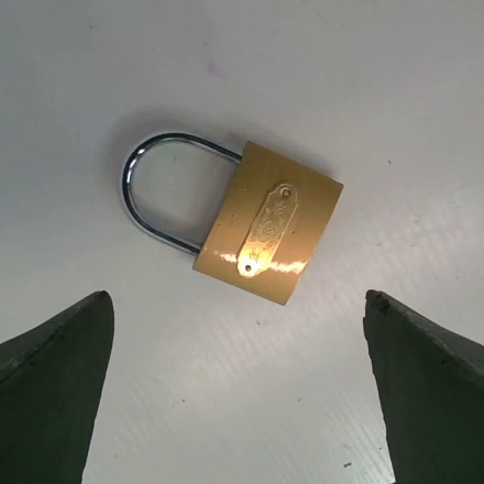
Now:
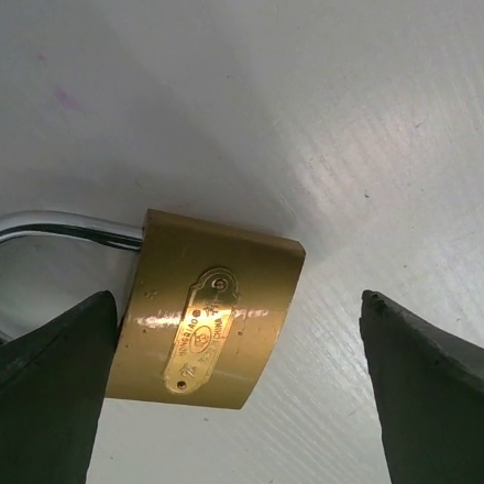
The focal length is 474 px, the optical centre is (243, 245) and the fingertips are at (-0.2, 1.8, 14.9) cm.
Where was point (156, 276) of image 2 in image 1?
[247, 179]
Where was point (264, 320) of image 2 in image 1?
[310, 226]
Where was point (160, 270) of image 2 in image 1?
[250, 174]
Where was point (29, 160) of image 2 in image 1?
[185, 98]
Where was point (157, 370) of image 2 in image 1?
[234, 251]
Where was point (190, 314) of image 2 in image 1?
[264, 210]
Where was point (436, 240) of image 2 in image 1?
[440, 205]
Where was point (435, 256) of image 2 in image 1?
[438, 218]
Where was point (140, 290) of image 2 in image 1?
[235, 186]
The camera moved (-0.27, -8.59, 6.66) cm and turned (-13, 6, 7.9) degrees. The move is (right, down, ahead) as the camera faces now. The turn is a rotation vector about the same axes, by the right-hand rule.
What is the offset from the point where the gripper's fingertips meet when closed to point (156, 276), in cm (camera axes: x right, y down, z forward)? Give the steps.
Same point in image 1: (247, 179)
Lens distortion: small
With the camera's turn undone = (247, 179) rotated by (13, -6, -7.9) degrees = (178, 67)
Parallax in y = 67 − 276 = -209 px
Pixels from centre = 67 − 245 = -178 px
Depth = (focal length × move down − pixels from centre × move ahead) ÷ parallax = (474 × (-8.59) − (-178) × 6.66) ÷ (-209) = (-4071.66 − (-1185.48)) ÷ (-209) = -2886.18 ÷ (-209) = 13.8 cm
Right of the camera = (x − centre x) × depth ÷ focal length = (156 − 243) × 13.8 ÷ 474 = -2.5 cm
Down from the camera = (y − centre y) × depth ÷ focal length = (276 − 245) × 13.8 ÷ 474 = 0.9 cm
From the fingertips = (right, down, depth) − fingertips = (-2.5, 0.9, 13.8) − (-0.2, 1.8, 14.9) = (-2.3, -0.9, -1.1) cm
Between the fingers? maybe
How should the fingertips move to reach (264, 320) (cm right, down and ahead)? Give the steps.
Same point in image 1: (310, 226)
Lens distortion: small
With the camera's turn undone = (310, 226) rotated by (13, -6, -7.9) degrees = (251, 110)
Parallax in y = 110 − 320 = -210 px
Pixels from centre = 110 − 245 = -135 px
Depth = (focal length × move down − pixels from centre × move ahead) ÷ parallax = (474 × (-8.59) − (-135) × 6.66) ÷ (-210) = (-4071.66 − (-899.1)) ÷ (-210) = -3172.56 ÷ (-210) = 15.1 cm
Right of the camera = (x − centre x) × depth ÷ focal length = (264 − 243) × 15.1 ÷ 474 = 0.7 cm
Down from the camera = (y − centre y) × depth ÷ focal length = (320 − 245) × 15.1 ÷ 474 = 2.4 cm
From the fingertips = (right, down, depth) − fingertips = (0.7, 2.4, 15.1) − (-0.2, 1.8, 14.9) = (0.9, 0.6, 0.2) cm
Between the fingers? yes
